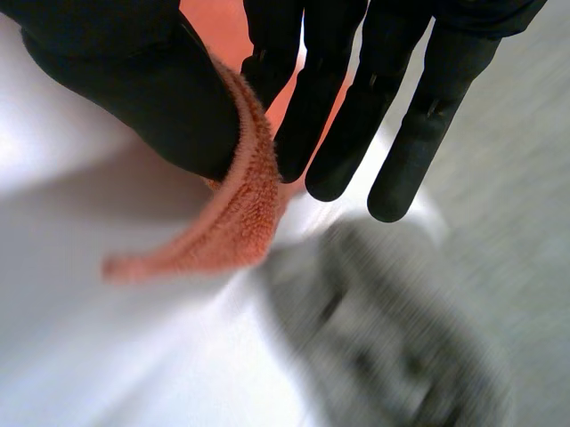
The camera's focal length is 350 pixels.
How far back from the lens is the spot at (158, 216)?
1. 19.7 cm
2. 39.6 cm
1
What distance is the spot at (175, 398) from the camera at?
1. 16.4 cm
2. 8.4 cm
1
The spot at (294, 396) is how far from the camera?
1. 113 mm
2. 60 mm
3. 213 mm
3
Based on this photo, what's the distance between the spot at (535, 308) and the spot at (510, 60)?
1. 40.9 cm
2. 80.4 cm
1
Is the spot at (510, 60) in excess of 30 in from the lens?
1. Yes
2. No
2
